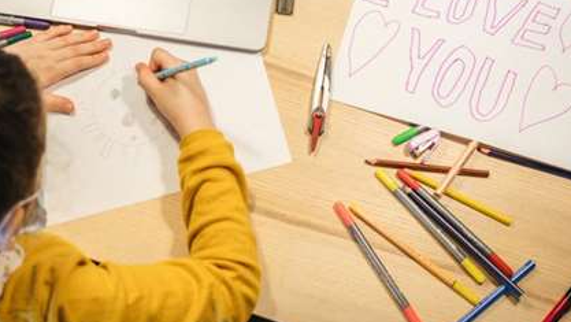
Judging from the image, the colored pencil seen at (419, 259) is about 17.2 cm long.
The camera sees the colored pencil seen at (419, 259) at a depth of 103.7 cm.
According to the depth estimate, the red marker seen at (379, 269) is 103.0 cm from the camera.
